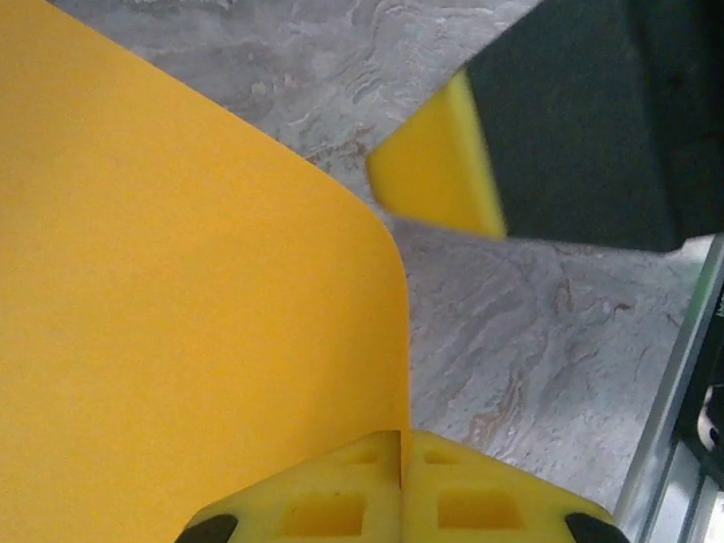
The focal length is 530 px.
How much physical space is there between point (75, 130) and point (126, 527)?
102mm

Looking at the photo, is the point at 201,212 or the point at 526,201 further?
the point at 201,212

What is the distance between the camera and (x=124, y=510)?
135mm

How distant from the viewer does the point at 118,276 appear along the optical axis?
0.463 feet

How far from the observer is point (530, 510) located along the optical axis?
0.063 m

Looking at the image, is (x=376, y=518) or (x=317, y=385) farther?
(x=317, y=385)

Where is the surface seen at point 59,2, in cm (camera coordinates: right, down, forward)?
(-8.3, -7.4, 14.6)

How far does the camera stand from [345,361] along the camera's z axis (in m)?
0.169

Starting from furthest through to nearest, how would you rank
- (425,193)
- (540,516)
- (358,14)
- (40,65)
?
(358,14)
(40,65)
(425,193)
(540,516)

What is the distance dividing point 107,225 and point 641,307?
24.1cm

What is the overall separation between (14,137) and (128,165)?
0.086 feet

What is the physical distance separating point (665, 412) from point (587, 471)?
0.218ft

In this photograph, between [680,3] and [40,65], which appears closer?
[680,3]

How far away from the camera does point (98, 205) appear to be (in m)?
0.141

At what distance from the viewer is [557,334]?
0.225 meters

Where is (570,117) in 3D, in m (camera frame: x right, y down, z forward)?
(0.040, -0.030, 0.099)

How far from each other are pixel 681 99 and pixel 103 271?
0.140 metres

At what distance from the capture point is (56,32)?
5.55 inches

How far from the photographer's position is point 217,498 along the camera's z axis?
0.477ft

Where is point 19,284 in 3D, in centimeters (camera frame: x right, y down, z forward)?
(-8.3, 0.3, 13.1)

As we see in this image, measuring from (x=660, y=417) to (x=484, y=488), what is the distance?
23.1 centimetres

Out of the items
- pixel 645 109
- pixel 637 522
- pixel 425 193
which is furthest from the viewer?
pixel 637 522

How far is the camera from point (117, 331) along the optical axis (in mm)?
139
